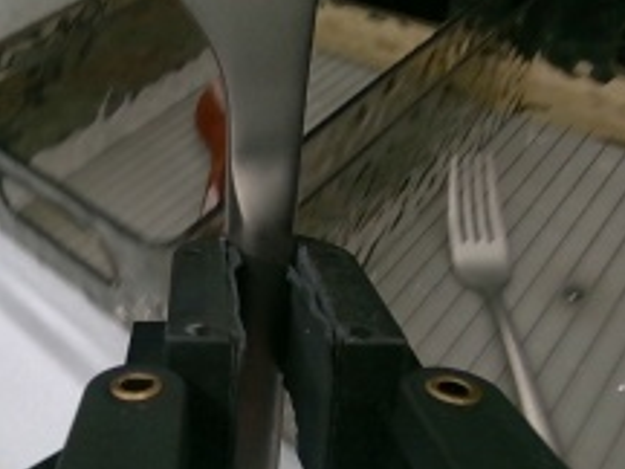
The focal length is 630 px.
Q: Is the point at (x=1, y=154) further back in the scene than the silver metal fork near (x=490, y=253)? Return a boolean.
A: False
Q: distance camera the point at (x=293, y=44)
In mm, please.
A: 90mm
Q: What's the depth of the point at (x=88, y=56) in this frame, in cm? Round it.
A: 32cm
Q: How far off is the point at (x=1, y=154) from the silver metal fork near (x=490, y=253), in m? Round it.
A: 0.21m
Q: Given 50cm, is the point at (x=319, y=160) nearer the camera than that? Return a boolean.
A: True
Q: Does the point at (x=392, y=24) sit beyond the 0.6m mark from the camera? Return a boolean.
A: False
